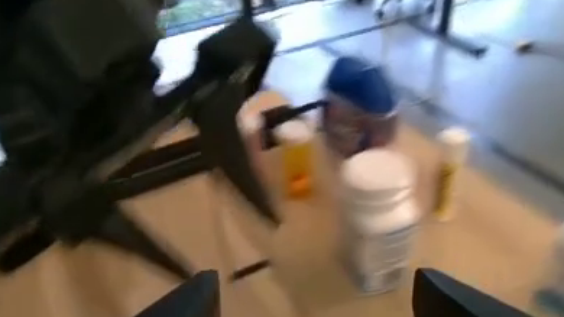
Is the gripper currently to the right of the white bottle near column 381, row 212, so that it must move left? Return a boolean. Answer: false
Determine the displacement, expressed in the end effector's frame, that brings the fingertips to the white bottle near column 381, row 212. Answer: right 0.047 m, then down 0.041 m, then forward 0.153 m
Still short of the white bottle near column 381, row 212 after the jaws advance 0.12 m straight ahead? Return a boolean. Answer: true
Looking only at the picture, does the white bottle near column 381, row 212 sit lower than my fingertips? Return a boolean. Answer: false
